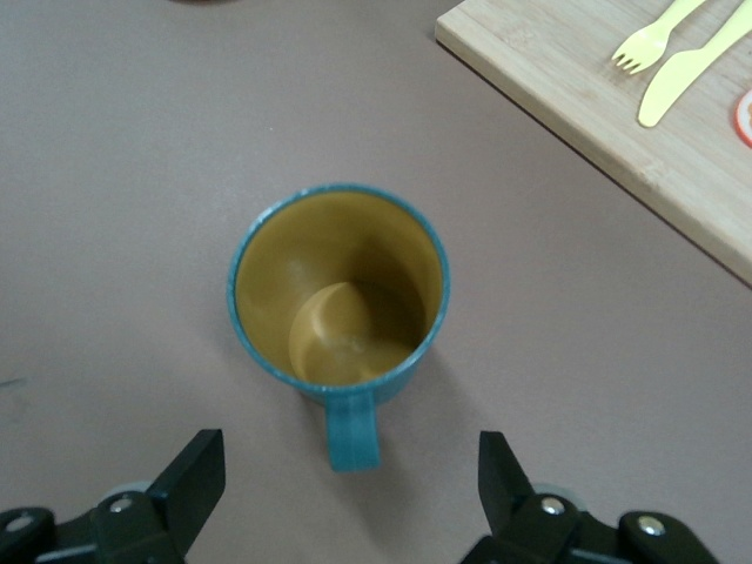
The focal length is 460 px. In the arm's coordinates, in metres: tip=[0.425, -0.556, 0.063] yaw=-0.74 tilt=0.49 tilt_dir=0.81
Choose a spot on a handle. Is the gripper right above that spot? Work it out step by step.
Handle: pixel (350, 411)
Spot straight below the gripper: (351, 459)
Error right in the picture ≈ 0.001 m
Error up in the picture ≈ 0.016 m
Picture right, in the arm's axes = (cos(yaw), sin(yaw)) = (cos(-0.74), sin(-0.74)) = (0.738, -0.674)
Picture up, in the arm's axes = (-sin(yaw), cos(yaw)) = (0.674, 0.738)
Move = error right · picture right + error up · picture up = 0.001 · (0.738, -0.674) + 0.016 · (0.674, 0.738) = (0.012, 0.011) m
New position = tip + move = (0.425, -0.556) + (0.012, 0.011) = (0.437, -0.545) m
Distance to move = √(0.012² + 0.011²) = 0.016 m
Lined up (within 0.02 m)? 0.016 < 0.02, so yes
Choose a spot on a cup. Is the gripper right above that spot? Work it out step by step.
Cup: pixel (337, 282)
Spot straight below the gripper: (351, 459)
Error right in the picture ≈ -0.012 m
Error up in the picture ≈ 0.100 m
Picture right, in the arm's axes = (cos(yaw), sin(yaw)) = (cos(-0.74), sin(-0.74)) = (0.738, -0.674)
Picture up, in the arm's axes = (-sin(yaw), cos(yaw)) = (0.674, 0.738)
Move = error right · picture right + error up · picture up = -0.012 · (0.738, -0.674) + 0.100 · (0.674, 0.738) = (0.059, 0.082) m
New position = tip + move = (0.425, -0.556) + (0.059, 0.082) = (0.484, -0.474) m
Distance to move = √(0.059² + 0.082²) = 0.101 m
Lined up (within 0.02 m)? 0.101 ≥ 0.02, so no
